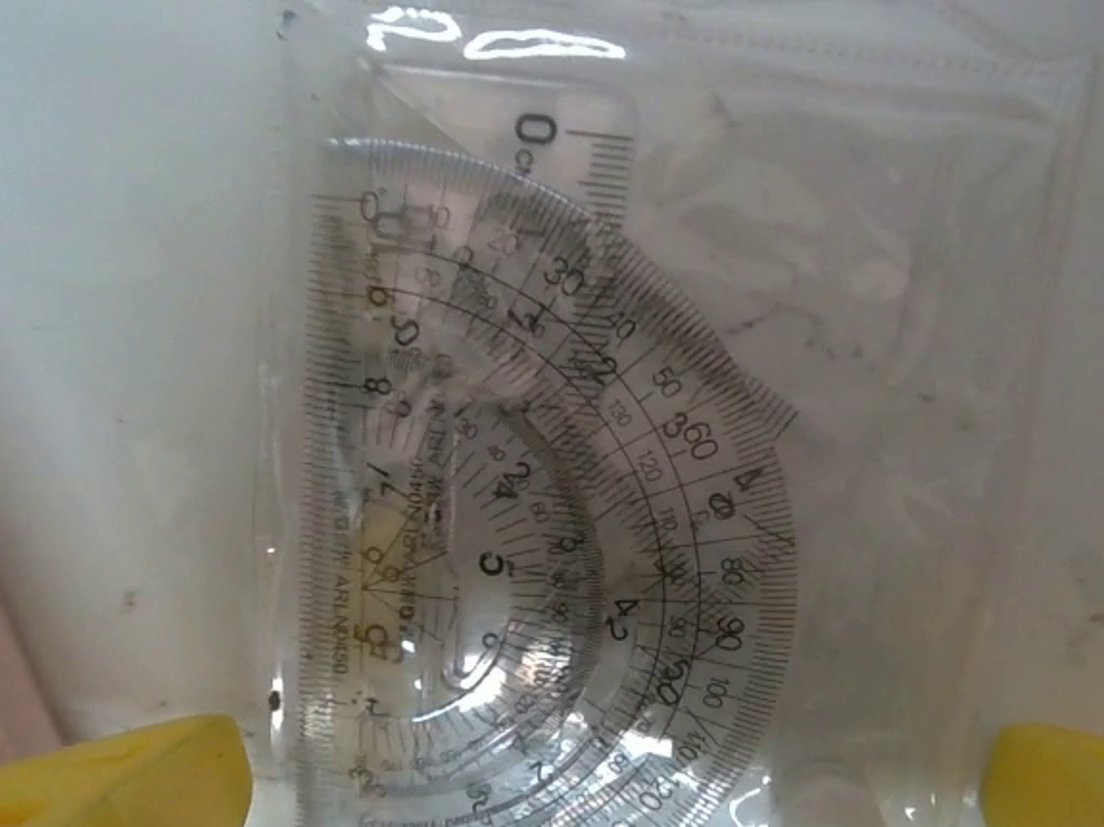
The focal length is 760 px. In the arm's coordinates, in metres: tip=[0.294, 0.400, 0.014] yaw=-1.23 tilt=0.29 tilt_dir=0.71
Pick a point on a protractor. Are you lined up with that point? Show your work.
Protractor: pixel (578, 578)
Spot straight below the gripper: (620, 741)
Gap right in the picture ≈ -0.005 m
Gap up in the picture ≈ 0.022 m
Picture right, in the arm's axes = (cos(yaw), sin(yaw)) = (cos(-1.23), sin(-1.23)) = (0.334, -0.942)
Picture up, in the arm's axes = (-sin(yaw), cos(yaw)) = (0.942, 0.334)
Move = gap right × picture right + gap up × picture up = -0.005 × (0.334, -0.942) + 0.022 × (0.942, 0.334) = (0.019, 0.012) m
New position = tip + move = (0.294, 0.400) + (0.019, 0.012) = (0.313, 0.412) m
Length of the move = √(0.019² + 0.012²) = 0.022 m
Lined up (within 0.02 m)? 0.022 ≥ 0.02, so no
